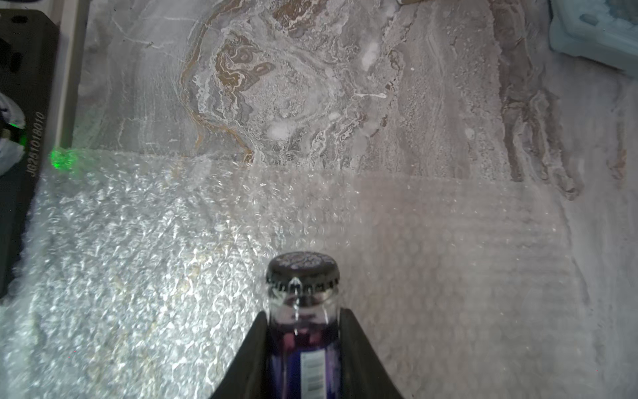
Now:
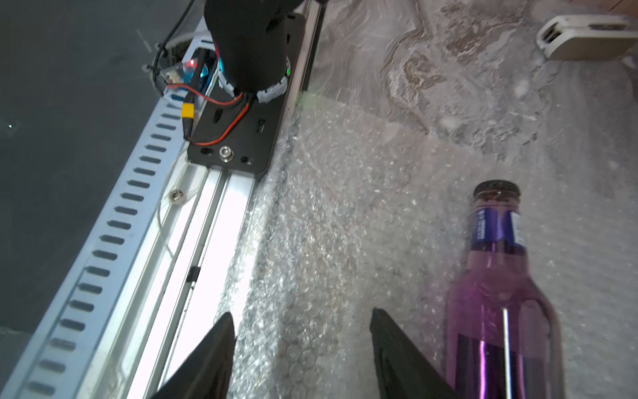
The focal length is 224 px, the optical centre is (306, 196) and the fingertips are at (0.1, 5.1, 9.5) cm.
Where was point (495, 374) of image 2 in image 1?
out of view
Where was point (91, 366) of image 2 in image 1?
out of view
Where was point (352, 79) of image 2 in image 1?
[141, 100]
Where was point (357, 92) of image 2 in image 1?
[149, 120]
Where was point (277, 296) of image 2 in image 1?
out of view
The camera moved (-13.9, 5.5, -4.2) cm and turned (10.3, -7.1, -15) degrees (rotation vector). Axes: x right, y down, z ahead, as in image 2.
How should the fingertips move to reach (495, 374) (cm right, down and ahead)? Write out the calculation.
Match in image 1: out of view, so can't triangulate
Depth ≈ 12.7 cm
Right of the camera ≈ 10.8 cm
Down from the camera ≈ 9.4 cm
Offset = (right, down, depth) − fingertips = (10.8, 9.4, 12.7) − (0.1, 5.1, 9.5) = (10.7, 4.3, 3.2) cm
Between the fingers? no
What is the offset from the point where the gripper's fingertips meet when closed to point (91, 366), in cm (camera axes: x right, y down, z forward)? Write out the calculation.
Match in image 1: out of view, so can't triangulate
Depth ≈ 14.1 cm
Right of the camera ≈ -13.6 cm
Down from the camera ≈ 10.0 cm
Offset = (right, down, depth) − fingertips = (-13.6, 10.0, 14.1) − (0.1, 5.1, 9.5) = (-13.7, 4.9, 4.6) cm
Between the fingers? no
